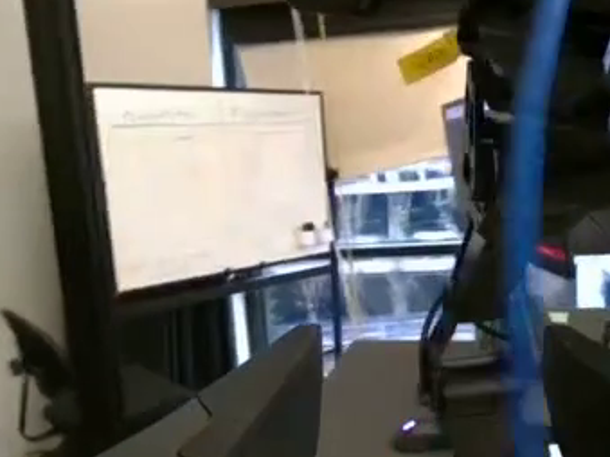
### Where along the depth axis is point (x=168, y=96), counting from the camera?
Close to 274.9 cm.

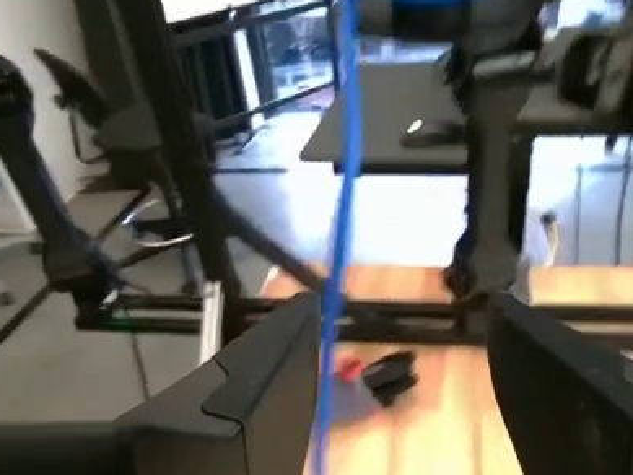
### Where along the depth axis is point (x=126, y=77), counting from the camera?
Close to 288.3 cm.

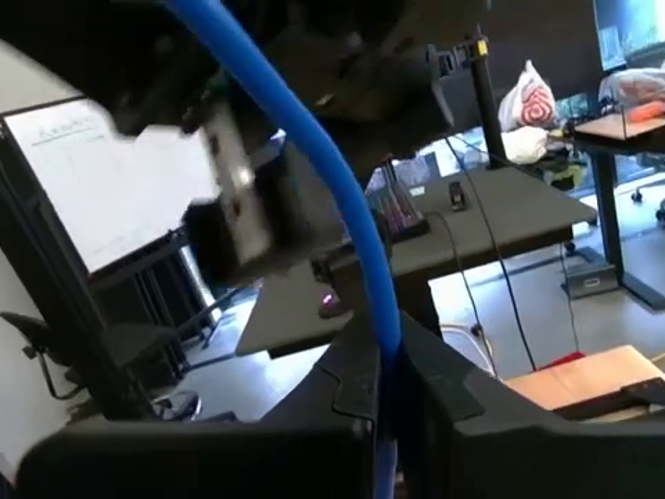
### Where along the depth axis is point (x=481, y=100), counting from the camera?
Close to 127.3 cm.

